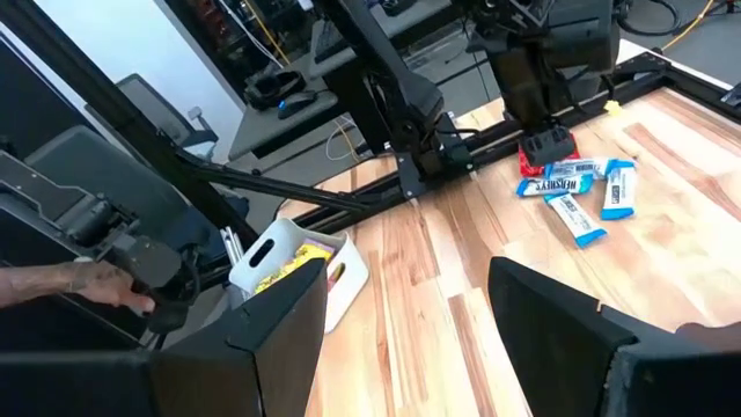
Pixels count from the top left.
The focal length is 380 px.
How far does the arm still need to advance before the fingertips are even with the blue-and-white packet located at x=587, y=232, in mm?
307 mm.

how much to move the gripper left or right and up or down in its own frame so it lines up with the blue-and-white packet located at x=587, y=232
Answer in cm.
Right 23.6 cm / down 12.6 cm.

